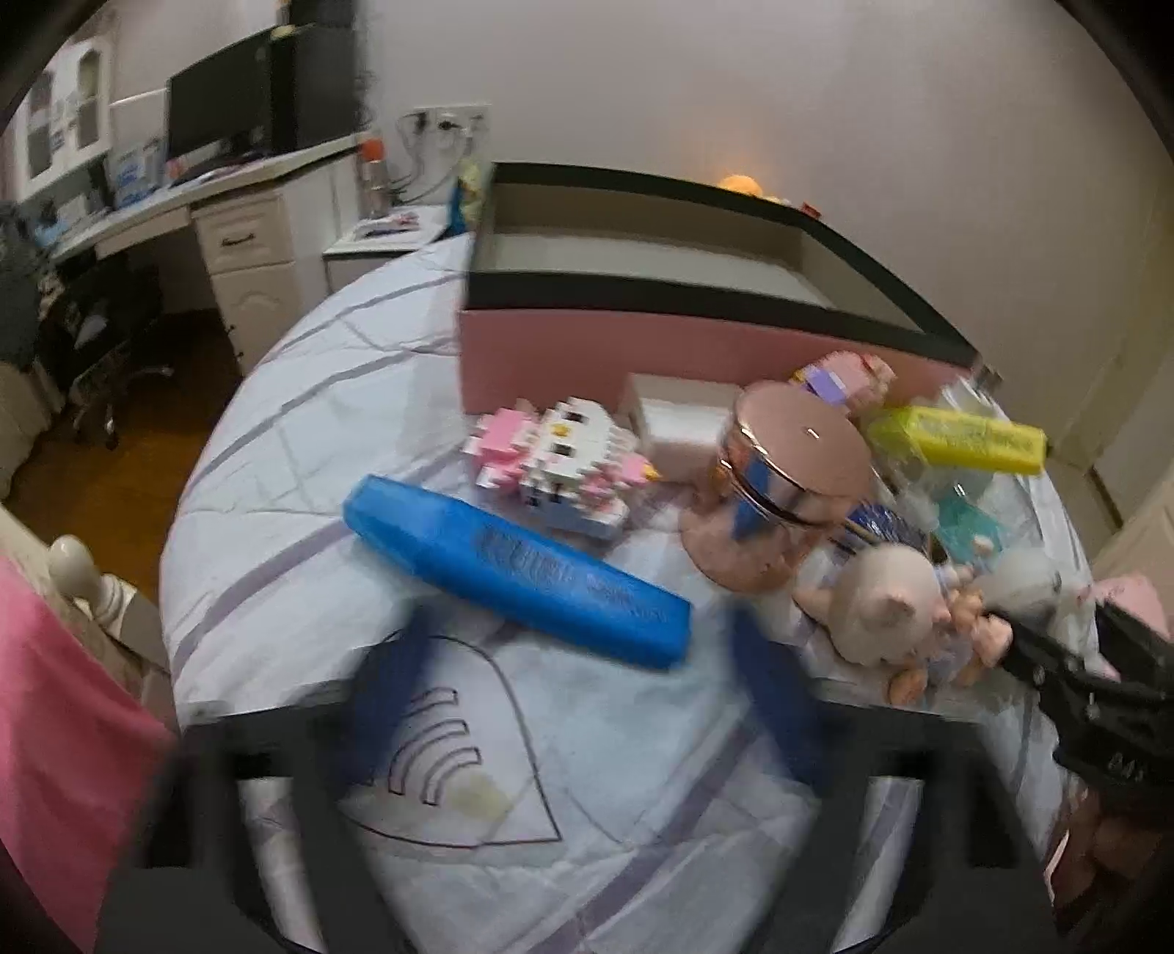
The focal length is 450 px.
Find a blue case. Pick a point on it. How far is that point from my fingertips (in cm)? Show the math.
Where the fingertips would meet: pixel (574, 601), depth ≈ 13.1 cm
Blue case: pixel (514, 569), depth ≈ 10.9 cm
Forward = object depth − fingertip depth = 10.9 − 13.1 = -2.2 cm
Right of the fingertips ≈ -1.5 cm
Down from the fingertips ≈ -1.4 cm
Total distance = √(forward² + right² + down²) = √((-2.2)² + (-1.5)² + (-1.4)²) = 3.0 cm
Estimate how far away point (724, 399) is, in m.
0.167
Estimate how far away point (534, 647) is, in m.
0.112
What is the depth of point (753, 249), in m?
0.345
